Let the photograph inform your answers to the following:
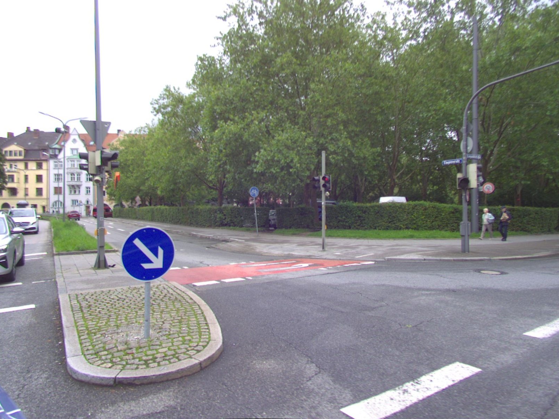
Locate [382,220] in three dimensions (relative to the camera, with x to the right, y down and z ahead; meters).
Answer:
(6.53, 0.65, 22.55)

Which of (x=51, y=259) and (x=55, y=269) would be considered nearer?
(x=55, y=269)

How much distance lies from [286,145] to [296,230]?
8.01 meters

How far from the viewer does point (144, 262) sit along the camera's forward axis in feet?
35.2

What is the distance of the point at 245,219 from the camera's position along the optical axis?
26920 mm

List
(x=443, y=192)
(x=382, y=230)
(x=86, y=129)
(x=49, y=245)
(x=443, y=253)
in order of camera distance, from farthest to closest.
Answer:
1. (x=443, y=192)
2. (x=382, y=230)
3. (x=49, y=245)
4. (x=443, y=253)
5. (x=86, y=129)

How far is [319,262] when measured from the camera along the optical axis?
11.3m

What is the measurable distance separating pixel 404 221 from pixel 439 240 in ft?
14.5

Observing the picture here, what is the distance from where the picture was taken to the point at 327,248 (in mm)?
13913

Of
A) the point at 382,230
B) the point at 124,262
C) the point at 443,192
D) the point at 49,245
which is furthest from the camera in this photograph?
the point at 443,192

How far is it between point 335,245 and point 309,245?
47.1 inches

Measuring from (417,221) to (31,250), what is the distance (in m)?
20.4

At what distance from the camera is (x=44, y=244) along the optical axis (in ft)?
56.3

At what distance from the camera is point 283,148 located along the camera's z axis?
19.0 metres

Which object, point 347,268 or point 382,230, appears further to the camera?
point 382,230

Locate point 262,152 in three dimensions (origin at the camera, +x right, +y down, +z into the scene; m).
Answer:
(-0.82, -2.74, 17.24)

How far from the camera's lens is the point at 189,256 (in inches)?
486

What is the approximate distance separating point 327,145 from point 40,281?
15.8m

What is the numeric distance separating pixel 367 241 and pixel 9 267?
14497mm

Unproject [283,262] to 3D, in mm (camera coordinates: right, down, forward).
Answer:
(109, 1639, 11220)

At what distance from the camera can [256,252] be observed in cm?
1400

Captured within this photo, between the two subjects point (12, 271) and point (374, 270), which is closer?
point (12, 271)

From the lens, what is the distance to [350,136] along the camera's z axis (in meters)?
21.8
